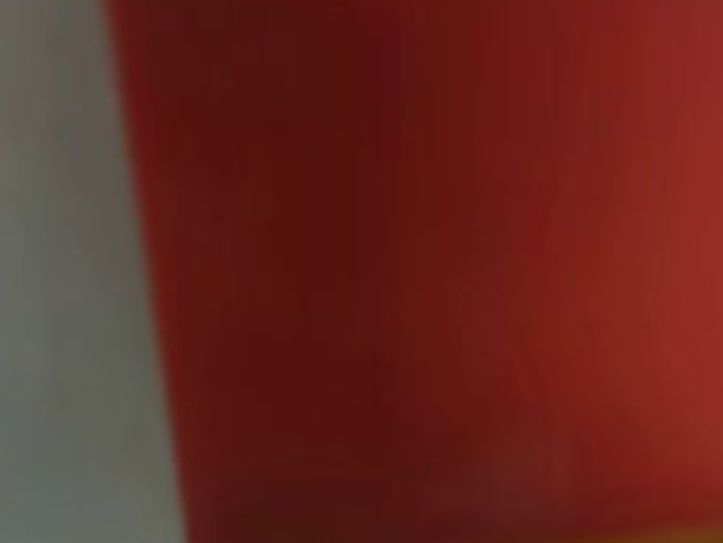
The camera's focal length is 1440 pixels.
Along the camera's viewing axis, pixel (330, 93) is 79 mm out.
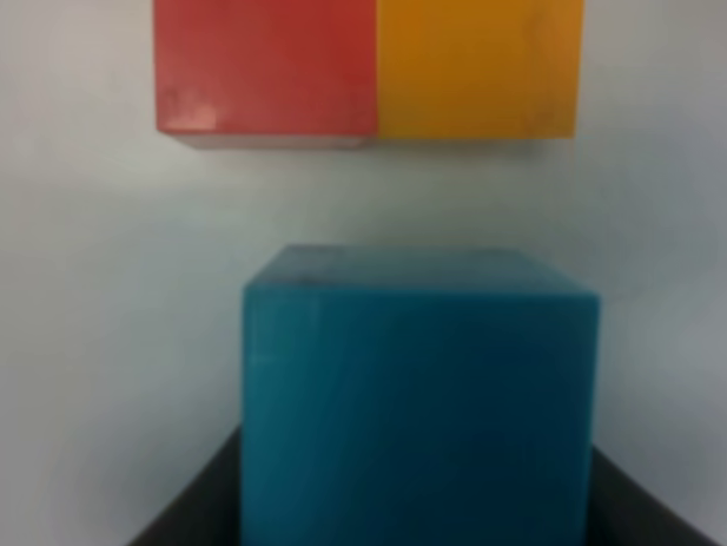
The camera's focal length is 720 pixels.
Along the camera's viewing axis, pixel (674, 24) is 182 mm out.
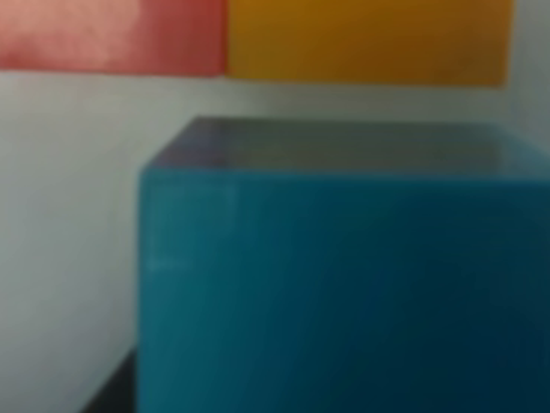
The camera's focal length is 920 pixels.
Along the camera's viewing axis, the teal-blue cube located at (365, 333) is 95 mm out.
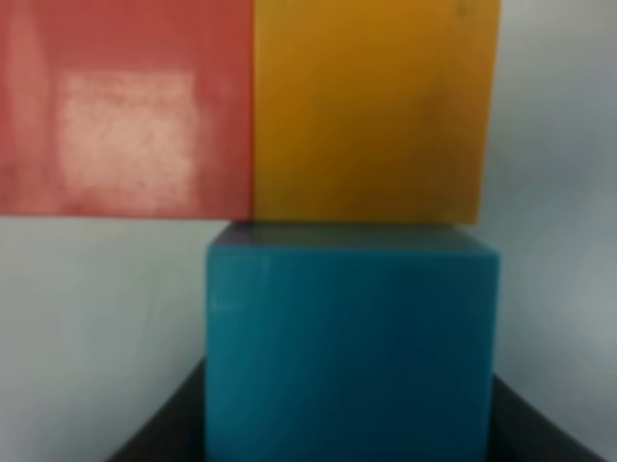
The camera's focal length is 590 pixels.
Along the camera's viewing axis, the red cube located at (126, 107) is 102 mm out.
